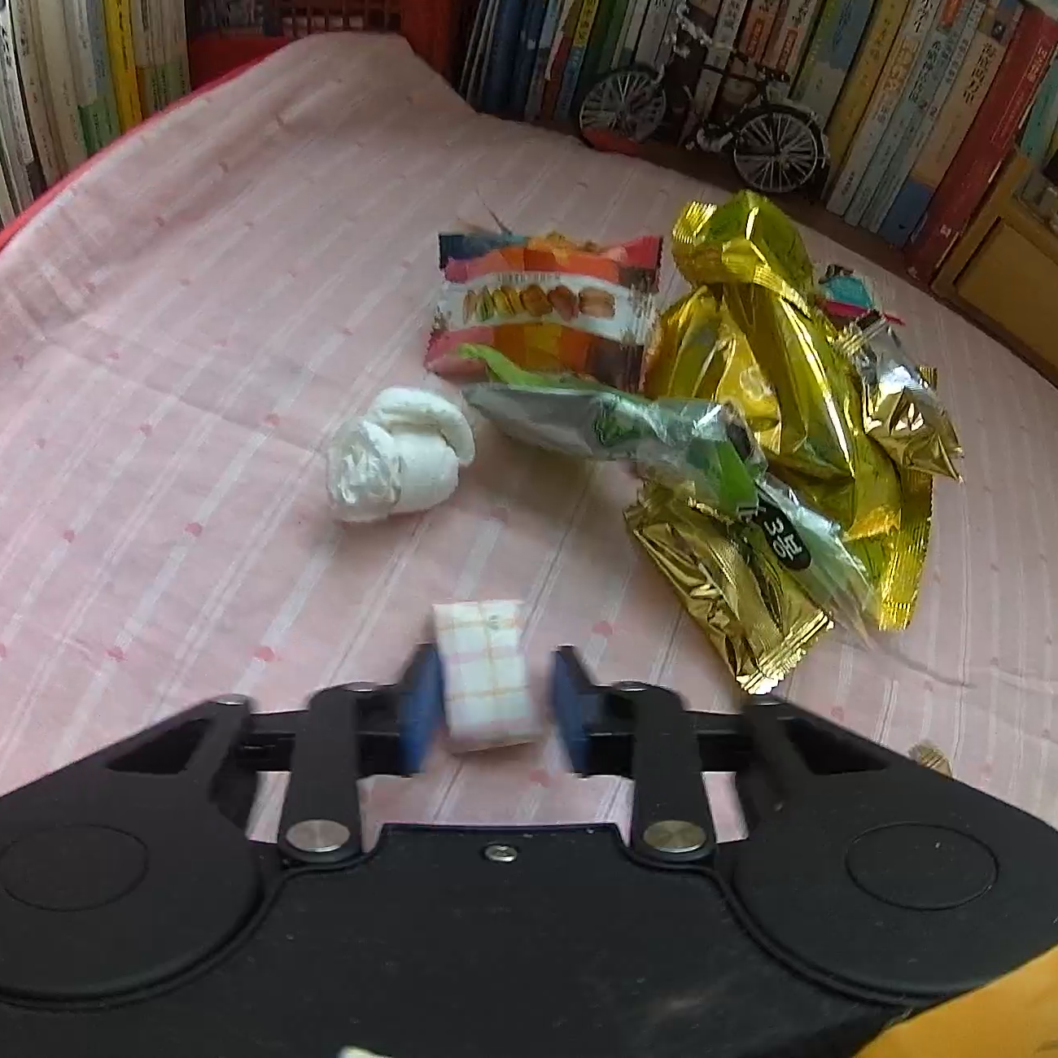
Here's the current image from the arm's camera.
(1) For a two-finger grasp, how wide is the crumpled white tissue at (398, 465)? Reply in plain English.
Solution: It measures about 45 mm.
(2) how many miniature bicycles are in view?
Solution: There is one miniature bicycle.
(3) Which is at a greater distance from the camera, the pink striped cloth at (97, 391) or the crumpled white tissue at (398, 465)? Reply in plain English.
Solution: I think the pink striped cloth.
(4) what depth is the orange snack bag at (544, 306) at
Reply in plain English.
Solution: Somewhere near 192 mm.
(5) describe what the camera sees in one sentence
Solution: A black gripper is over a small pale checked block on a pink striped cloth, with shiny wrappers, a rolled white item, a miniature bicycle and rows of books beyond it.
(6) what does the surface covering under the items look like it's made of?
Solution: Woven fabric
